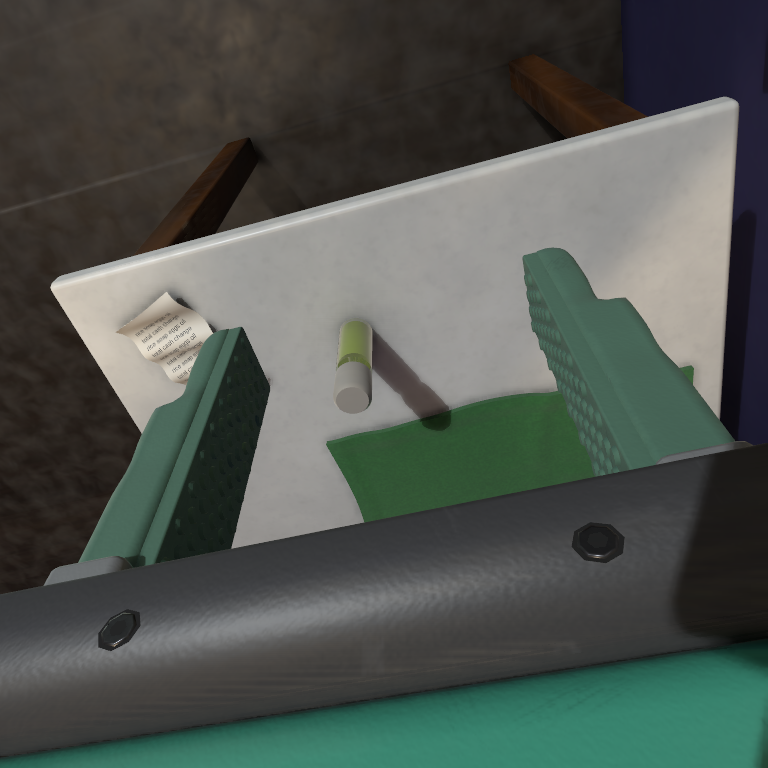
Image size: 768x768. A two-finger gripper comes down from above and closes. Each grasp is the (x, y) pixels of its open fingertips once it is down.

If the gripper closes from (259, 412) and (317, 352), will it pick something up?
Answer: No

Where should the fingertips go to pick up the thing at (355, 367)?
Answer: [[319, 370], [388, 374]]

